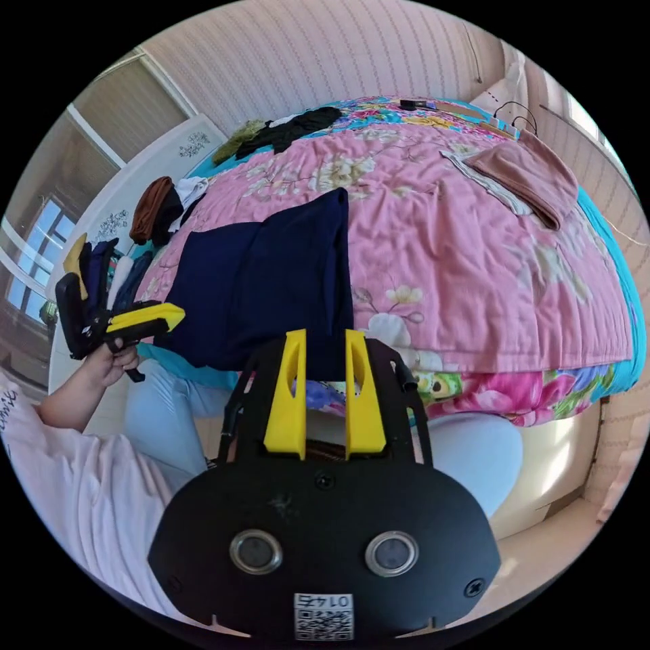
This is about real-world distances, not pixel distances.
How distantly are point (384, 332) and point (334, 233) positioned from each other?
14.4 cm

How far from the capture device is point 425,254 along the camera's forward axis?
0.636 ft

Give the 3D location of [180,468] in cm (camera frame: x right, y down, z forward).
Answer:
(-22.3, 21.4, 20.0)

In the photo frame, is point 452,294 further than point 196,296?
No

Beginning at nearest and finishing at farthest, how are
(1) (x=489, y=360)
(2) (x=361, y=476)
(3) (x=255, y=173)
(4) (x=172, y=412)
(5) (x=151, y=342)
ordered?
(2) (x=361, y=476) → (1) (x=489, y=360) → (4) (x=172, y=412) → (5) (x=151, y=342) → (3) (x=255, y=173)

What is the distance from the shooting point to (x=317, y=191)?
31.5 cm

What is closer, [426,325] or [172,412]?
[426,325]

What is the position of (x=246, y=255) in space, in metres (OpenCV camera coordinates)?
(-0.129, -0.127, 0.290)

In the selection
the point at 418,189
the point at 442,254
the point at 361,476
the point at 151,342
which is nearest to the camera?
the point at 361,476

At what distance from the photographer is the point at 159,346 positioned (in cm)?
32.6

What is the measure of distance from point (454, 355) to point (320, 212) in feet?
0.84

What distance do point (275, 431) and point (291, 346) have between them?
4.7 centimetres

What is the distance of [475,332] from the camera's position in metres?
0.15

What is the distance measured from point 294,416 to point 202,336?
29.0 centimetres

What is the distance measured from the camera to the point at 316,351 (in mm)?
206

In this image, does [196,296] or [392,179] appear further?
[196,296]

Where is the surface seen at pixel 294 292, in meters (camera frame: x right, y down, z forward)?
(-0.034, -0.049, 0.231)

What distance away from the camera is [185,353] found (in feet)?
0.99

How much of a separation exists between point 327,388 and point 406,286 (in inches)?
5.75

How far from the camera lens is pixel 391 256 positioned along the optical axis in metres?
0.21

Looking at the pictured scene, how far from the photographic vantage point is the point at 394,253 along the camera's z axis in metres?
0.21

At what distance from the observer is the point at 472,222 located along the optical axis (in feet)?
0.59

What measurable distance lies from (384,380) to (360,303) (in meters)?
0.13
